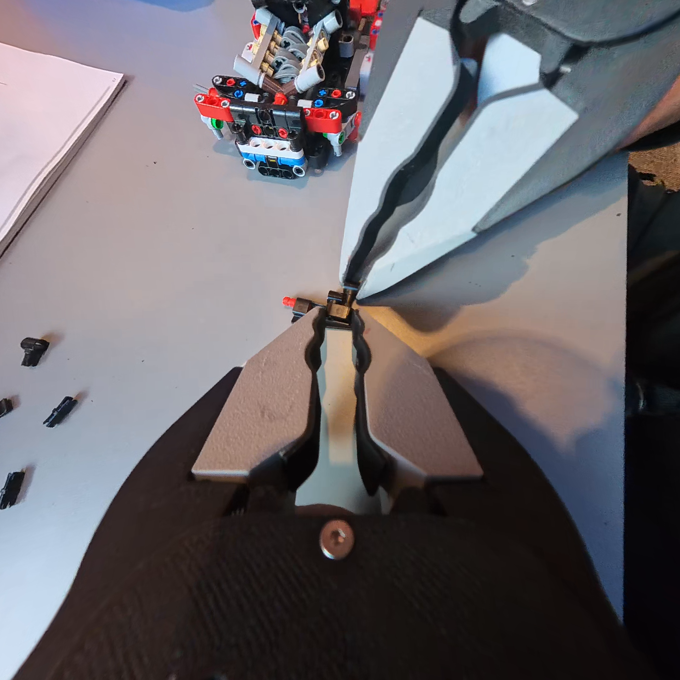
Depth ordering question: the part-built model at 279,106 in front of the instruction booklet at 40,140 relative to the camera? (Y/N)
Y
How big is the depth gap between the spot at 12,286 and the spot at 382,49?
~6.6cm
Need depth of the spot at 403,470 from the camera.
~6.6cm
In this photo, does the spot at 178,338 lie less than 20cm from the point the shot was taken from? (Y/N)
Y
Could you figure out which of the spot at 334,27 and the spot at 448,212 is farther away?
The spot at 334,27
